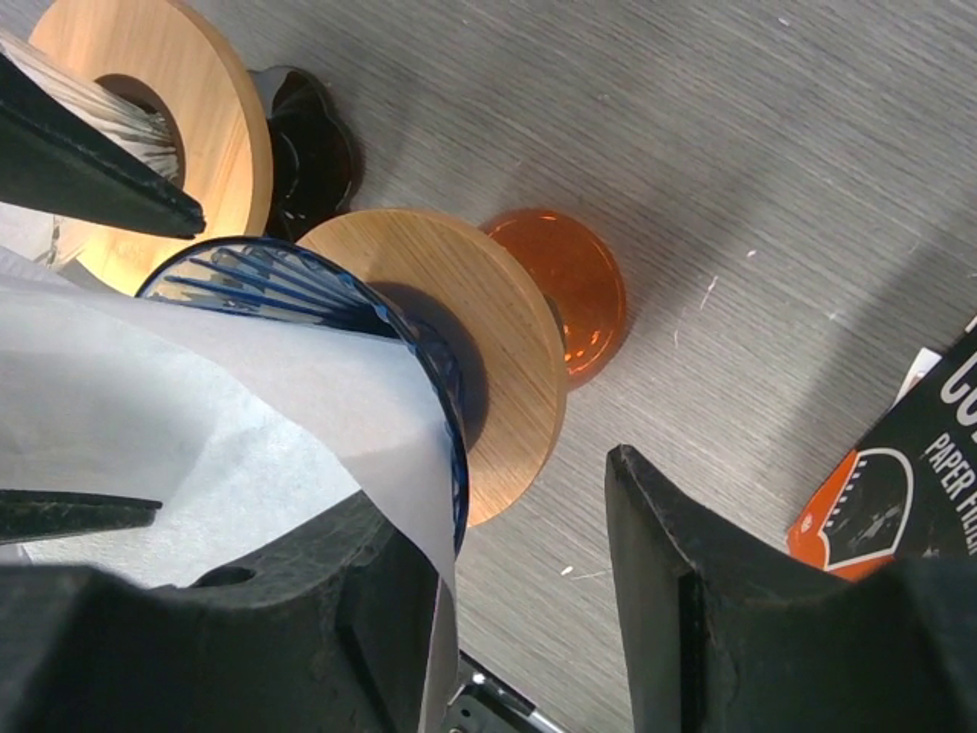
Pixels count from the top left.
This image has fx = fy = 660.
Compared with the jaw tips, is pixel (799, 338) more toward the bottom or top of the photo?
Pixel (799, 338) is closer to the top edge than the jaw tips.

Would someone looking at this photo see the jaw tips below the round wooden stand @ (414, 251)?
Yes.

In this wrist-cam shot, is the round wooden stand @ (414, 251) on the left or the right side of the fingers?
Left, as far as I can tell.

